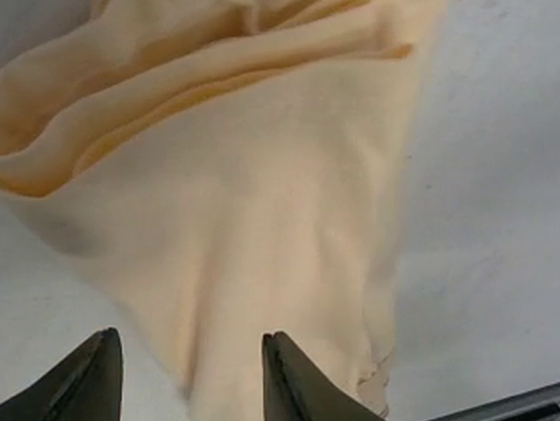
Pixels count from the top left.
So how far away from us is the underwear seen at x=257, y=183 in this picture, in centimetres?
16.5 centimetres
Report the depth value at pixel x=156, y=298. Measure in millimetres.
183 millimetres
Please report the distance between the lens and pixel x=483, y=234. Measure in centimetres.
30.0 centimetres
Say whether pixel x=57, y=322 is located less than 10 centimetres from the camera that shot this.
no
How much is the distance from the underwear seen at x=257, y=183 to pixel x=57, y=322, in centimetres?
7.9 centimetres
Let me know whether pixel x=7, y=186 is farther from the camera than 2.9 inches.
yes
